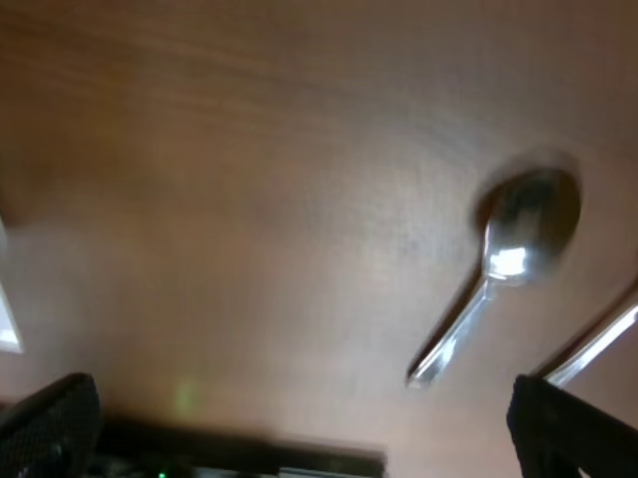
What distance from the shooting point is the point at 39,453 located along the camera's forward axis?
0.241ft

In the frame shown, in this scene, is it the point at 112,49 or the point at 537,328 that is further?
the point at 537,328

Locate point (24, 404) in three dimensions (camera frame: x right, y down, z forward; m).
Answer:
(-0.052, 0.029, 0.073)

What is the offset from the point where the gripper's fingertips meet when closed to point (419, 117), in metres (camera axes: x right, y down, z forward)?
(0.047, -0.086, 0.090)

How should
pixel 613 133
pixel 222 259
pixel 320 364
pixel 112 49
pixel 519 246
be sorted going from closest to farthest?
1. pixel 112 49
2. pixel 613 133
3. pixel 519 246
4. pixel 222 259
5. pixel 320 364

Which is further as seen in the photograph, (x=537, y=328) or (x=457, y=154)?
(x=537, y=328)

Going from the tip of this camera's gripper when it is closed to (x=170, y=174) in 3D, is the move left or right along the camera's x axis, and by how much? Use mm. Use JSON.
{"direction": "left", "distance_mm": 67}

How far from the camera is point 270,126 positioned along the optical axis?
0.617ft

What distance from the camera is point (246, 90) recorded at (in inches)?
7.00

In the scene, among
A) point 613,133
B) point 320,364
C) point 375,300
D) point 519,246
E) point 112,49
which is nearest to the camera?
point 112,49

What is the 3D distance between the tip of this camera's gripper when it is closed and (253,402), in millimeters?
273

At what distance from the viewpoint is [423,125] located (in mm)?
187

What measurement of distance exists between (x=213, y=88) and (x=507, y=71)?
0.387ft

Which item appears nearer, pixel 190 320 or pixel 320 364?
pixel 190 320

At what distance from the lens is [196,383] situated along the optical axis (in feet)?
1.075

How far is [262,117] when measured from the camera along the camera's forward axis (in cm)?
18.5

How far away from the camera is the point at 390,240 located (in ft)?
0.755

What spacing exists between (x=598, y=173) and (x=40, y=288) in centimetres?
31.3

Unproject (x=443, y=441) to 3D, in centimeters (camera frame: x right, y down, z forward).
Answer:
(10.9, 17.8, 38.2)

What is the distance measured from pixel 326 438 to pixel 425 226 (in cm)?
25.1

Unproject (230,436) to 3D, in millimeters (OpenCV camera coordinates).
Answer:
(-80, 179, 386)

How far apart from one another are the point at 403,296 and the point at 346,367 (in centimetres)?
8.2

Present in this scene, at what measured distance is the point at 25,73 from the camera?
17.3cm

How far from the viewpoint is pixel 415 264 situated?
241mm

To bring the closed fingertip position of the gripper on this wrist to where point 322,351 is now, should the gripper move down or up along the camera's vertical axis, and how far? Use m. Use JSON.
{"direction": "down", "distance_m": 0.042}

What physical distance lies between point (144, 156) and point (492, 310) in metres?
0.215

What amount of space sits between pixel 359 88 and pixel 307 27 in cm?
3.1
